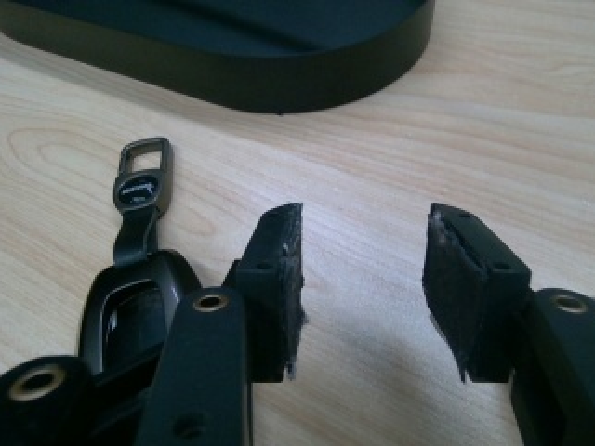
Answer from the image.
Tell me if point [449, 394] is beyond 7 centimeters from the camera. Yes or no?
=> Yes.
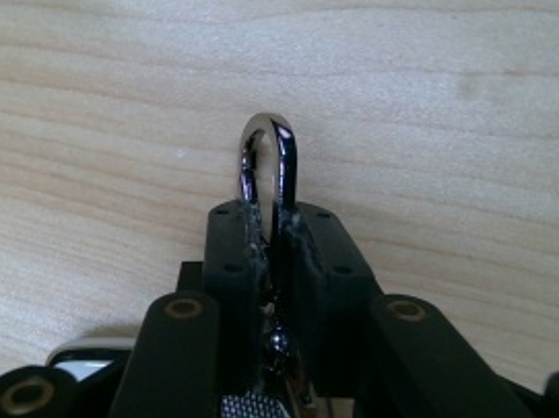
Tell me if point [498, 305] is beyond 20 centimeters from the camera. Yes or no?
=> No.
